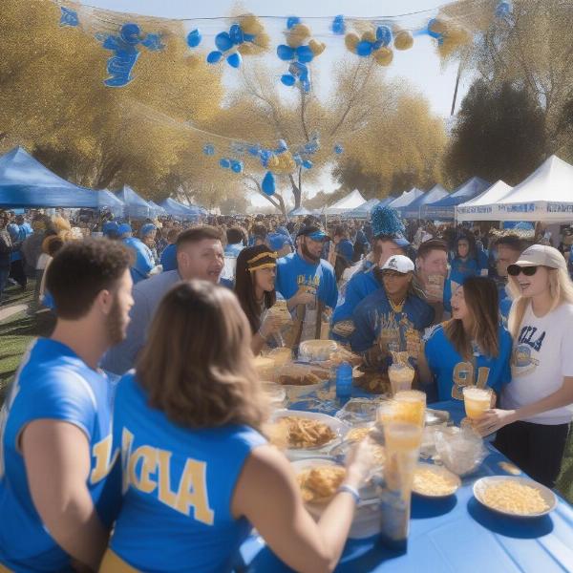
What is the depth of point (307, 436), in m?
2.318
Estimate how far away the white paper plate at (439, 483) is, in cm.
191.0
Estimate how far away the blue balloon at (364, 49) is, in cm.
757.0
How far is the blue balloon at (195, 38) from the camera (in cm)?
745.7
